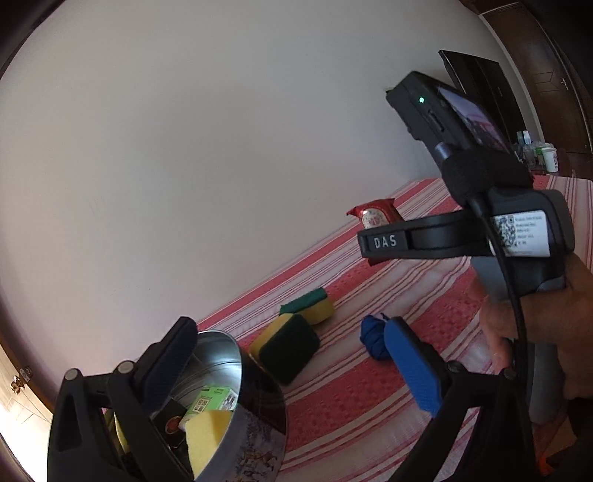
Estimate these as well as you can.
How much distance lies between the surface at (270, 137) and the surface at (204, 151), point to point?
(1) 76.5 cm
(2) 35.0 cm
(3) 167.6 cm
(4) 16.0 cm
(4)
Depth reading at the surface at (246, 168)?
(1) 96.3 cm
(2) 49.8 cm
(2)
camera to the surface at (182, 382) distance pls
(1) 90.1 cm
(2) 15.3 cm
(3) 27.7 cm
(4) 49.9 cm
(3)
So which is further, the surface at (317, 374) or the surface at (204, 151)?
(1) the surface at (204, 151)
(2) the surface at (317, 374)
(1)
